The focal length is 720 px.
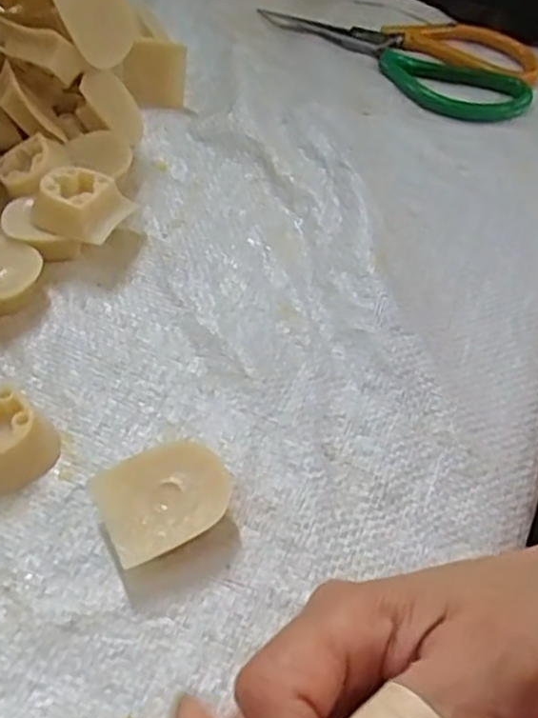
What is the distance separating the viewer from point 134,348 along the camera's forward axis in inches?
12.86

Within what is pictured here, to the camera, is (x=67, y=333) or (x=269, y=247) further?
(x=269, y=247)

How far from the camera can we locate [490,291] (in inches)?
14.19

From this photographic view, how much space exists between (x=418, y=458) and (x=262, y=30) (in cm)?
34.1

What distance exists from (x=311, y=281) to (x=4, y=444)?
0.163m

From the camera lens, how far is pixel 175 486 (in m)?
0.269

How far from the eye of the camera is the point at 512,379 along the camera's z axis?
329 millimetres

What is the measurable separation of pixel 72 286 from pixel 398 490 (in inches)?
7.09

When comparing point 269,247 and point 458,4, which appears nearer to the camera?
point 269,247

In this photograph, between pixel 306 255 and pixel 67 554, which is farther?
pixel 306 255

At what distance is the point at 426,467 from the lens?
0.961 feet

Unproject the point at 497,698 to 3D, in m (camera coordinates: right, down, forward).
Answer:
(0.050, 0.074, 0.157)

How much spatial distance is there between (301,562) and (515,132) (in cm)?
31.4

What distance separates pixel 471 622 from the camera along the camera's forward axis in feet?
0.568

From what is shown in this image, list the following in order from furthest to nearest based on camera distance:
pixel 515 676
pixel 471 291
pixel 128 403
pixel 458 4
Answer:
pixel 458 4 > pixel 471 291 > pixel 128 403 > pixel 515 676

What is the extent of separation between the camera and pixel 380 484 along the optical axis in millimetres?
288

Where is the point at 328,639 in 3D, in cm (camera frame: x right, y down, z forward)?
(1.4, 6.6, 17.1)

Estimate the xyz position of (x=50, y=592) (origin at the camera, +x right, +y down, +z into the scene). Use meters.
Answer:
(-0.077, 0.082, 0.257)

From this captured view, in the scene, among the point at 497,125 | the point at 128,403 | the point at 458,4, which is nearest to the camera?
the point at 128,403

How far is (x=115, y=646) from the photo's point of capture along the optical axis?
0.813 ft

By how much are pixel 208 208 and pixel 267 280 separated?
2.44 inches

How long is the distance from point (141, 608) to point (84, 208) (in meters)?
0.183

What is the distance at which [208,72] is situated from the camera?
0.463 m
